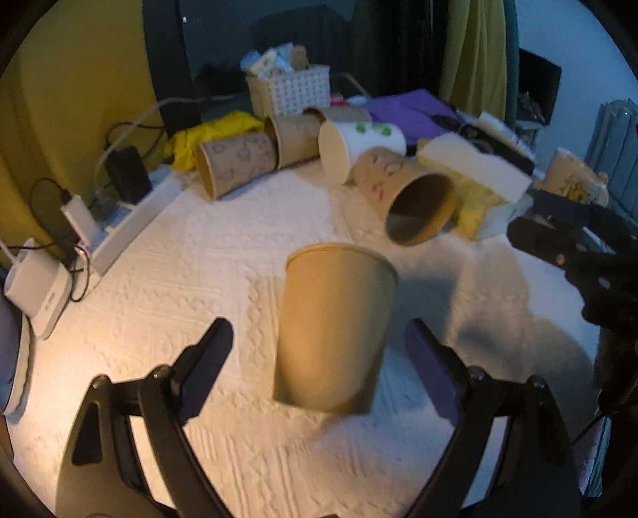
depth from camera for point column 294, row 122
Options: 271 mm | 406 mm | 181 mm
271 mm
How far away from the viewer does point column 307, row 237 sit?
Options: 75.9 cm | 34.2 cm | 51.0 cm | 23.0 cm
23.0 cm
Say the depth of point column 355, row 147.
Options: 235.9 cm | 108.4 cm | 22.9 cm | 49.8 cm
22.9 cm
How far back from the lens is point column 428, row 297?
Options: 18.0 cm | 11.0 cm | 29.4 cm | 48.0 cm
18.0 cm
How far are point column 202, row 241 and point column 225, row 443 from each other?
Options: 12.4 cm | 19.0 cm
19.0 cm
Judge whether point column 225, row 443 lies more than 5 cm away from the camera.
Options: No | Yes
Yes
